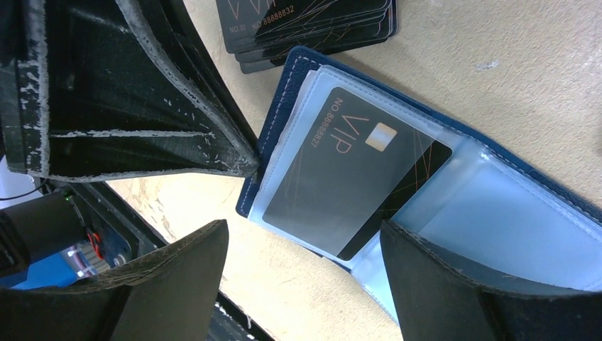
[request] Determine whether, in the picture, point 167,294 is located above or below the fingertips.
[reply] below
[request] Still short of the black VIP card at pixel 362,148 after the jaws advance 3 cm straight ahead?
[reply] no
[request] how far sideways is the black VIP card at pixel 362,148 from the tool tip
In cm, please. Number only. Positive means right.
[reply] 2.5
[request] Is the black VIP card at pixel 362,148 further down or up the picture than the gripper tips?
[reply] up
